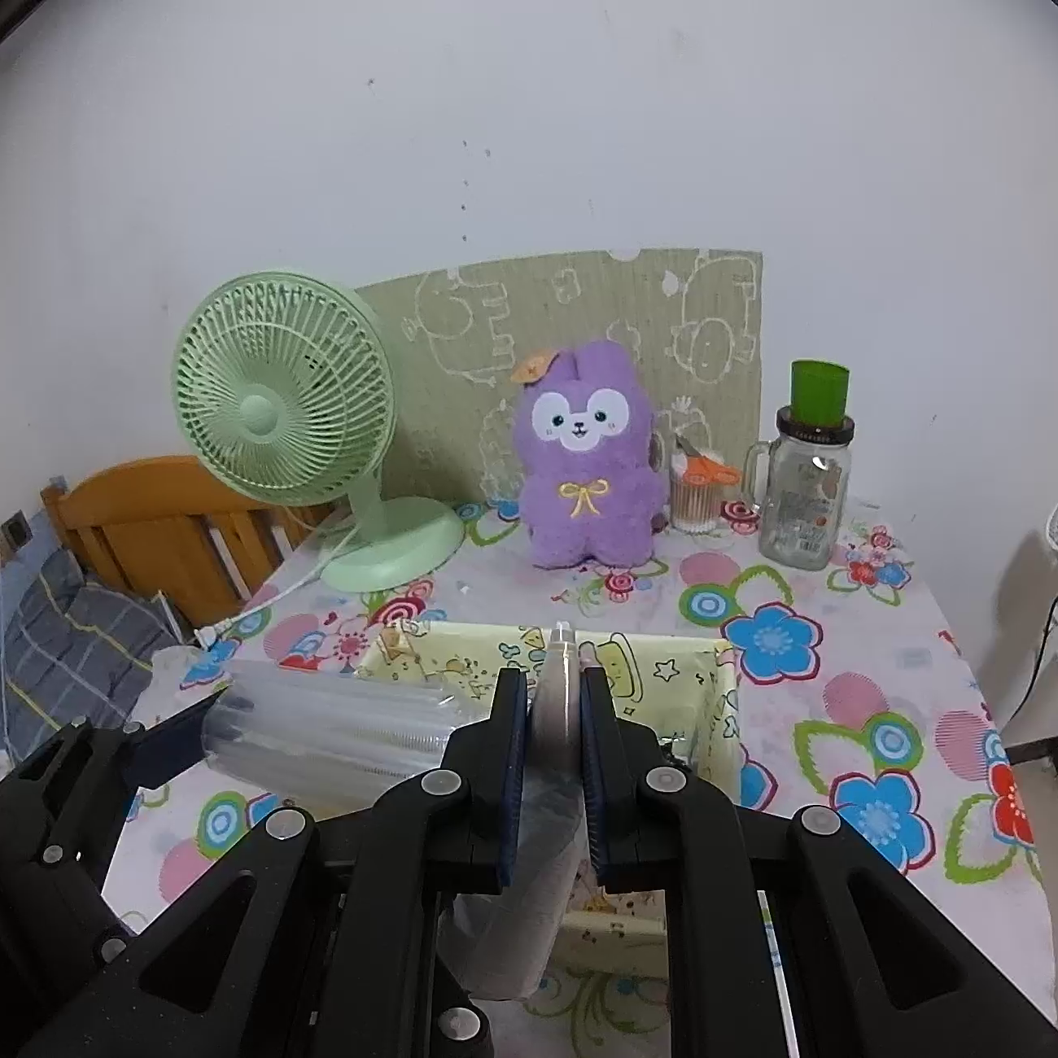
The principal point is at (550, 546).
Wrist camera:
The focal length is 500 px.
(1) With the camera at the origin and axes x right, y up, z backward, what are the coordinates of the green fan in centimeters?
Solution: [-19.8, 13.3, -32.1]
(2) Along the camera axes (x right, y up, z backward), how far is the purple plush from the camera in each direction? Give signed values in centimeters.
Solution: [3.0, 11.3, -43.9]
